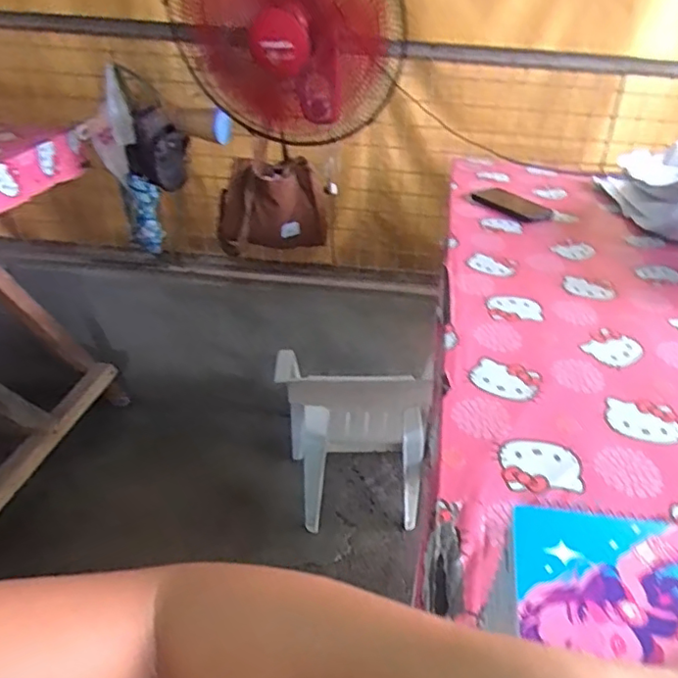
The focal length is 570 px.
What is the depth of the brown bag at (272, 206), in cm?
147.2
